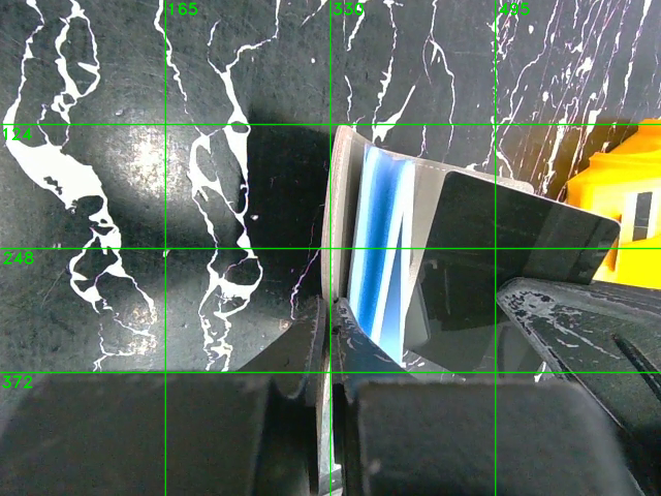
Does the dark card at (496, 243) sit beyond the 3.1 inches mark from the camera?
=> yes
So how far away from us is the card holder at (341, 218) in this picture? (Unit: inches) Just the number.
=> 5.5
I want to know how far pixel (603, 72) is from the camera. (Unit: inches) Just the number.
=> 12.4
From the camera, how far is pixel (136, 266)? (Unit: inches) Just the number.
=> 5.9
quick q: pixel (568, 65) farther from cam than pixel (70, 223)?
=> yes
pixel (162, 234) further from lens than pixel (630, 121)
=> no
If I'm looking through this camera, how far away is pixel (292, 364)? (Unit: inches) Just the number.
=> 3.3
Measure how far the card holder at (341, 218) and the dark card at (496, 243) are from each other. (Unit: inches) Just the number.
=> 2.2
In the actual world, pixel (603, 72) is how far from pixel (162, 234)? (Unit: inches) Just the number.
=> 13.8
